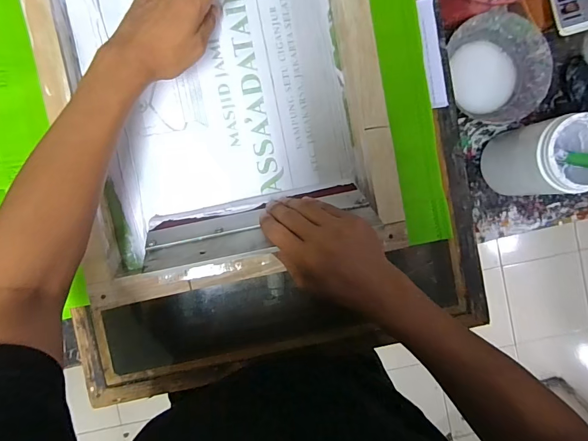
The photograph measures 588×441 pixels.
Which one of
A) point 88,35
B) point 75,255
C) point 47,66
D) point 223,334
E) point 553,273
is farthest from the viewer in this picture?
point 553,273

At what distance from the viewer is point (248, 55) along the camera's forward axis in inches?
17.10

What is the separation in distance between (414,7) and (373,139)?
0.173m

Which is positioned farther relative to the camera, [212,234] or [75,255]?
[212,234]

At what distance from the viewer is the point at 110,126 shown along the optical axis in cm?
32.3

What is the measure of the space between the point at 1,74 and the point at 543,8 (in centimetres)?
75.7

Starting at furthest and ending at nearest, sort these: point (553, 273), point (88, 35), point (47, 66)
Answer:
point (553, 273), point (88, 35), point (47, 66)

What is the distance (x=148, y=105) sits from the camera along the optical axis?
42.2 cm

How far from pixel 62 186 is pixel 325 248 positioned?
228 millimetres

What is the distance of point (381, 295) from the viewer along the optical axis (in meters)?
0.345

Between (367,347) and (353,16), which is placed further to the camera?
(367,347)

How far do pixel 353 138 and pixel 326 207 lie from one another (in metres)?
0.124

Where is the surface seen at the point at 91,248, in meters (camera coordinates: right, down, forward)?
(-0.217, 0.030, 0.382)

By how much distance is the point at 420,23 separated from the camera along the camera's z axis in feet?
1.507

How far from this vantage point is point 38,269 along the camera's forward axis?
27.0cm

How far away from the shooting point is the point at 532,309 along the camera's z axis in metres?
1.588

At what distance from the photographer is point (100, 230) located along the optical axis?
39.2 cm

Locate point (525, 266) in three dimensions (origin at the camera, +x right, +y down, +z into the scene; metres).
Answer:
(0.897, 0.181, 1.559)

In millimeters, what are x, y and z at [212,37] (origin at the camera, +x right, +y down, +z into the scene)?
(-96, -212, 427)

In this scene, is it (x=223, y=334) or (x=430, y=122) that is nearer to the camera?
(x=430, y=122)

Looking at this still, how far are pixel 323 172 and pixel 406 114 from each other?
0.121 meters

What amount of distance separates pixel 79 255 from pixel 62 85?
19.1cm

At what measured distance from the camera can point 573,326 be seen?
1557 millimetres
